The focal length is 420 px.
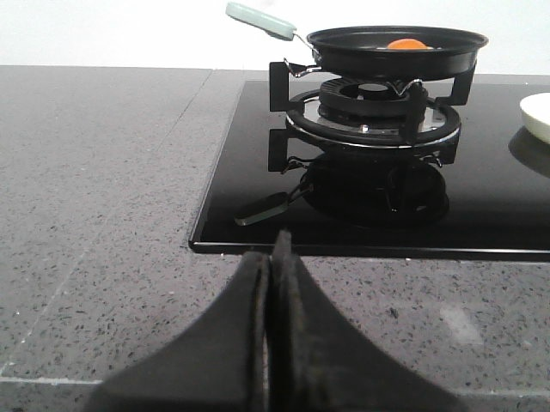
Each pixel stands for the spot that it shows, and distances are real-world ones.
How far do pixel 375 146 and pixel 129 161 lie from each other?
217 millimetres

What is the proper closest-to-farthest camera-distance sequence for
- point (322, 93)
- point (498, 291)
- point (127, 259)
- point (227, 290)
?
point (227, 290) < point (498, 291) < point (127, 259) < point (322, 93)

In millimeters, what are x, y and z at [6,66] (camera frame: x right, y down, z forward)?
(-446, -200, 703)

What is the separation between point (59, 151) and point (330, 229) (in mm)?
266

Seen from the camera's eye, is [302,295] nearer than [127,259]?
Yes

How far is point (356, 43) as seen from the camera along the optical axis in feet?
1.57

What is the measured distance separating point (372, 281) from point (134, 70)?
59.1 centimetres

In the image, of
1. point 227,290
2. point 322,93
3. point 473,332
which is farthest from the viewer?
point 322,93

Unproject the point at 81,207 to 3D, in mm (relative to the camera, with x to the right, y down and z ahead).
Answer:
(-135, 14, 294)

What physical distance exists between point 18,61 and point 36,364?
0.69 m

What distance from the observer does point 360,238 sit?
256 millimetres

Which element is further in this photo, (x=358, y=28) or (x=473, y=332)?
(x=358, y=28)

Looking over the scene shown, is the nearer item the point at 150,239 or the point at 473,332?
the point at 473,332

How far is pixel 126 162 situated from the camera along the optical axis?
1.191 feet

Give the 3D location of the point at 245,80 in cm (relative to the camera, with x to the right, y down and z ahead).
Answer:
(-4.6, -16.3, 64.4)

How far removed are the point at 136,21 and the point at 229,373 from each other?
28.06 inches

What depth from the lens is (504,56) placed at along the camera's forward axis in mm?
694

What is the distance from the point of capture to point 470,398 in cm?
16.6

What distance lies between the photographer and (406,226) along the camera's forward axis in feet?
0.88

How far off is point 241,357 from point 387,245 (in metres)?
0.20

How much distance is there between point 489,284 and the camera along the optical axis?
0.740 feet

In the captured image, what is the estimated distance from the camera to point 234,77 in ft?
2.17

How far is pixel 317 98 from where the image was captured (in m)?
0.50
